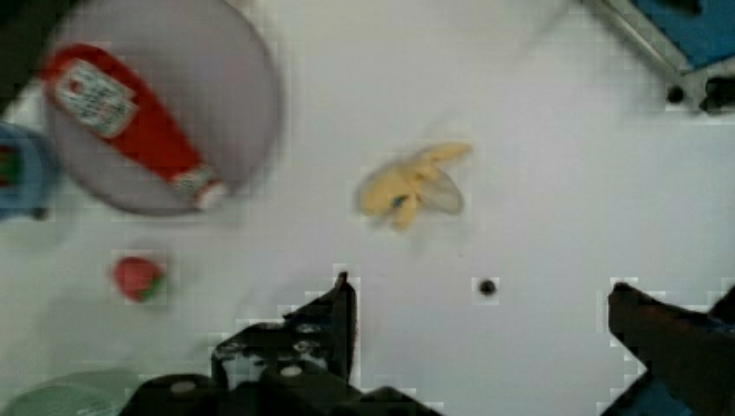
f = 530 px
Along the camera's viewing axis, the spot at pixel 243,382 is 10.2 centimetres out.
The spot at pixel 342,385 lies at roughly 9.6 centimetres from the camera.
The spot at pixel 666,375 sits 13.8 centimetres from the camera.
Between the spot at pixel 699,344 and the spot at pixel 316,377, the one closer to the camera is the spot at pixel 316,377.
The camera sees the spot at pixel 716,354 at a depth of 11.8 centimetres.
Relative to the camera, the spot at pixel 236,397 sits at a depth of 9.9 centimetres.
